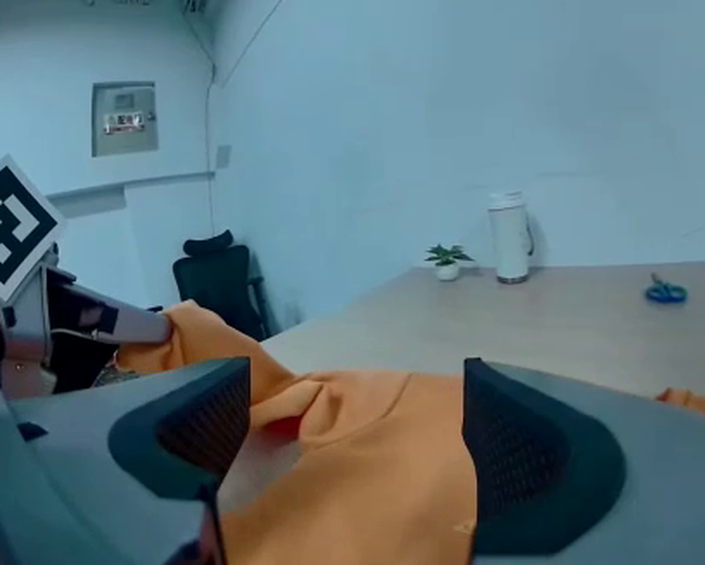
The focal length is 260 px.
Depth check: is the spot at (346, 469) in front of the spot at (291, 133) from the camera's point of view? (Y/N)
Y.

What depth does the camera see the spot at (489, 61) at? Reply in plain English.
About 453 millimetres from the camera.

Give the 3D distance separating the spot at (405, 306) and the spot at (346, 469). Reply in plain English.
Estimated: 379 millimetres.

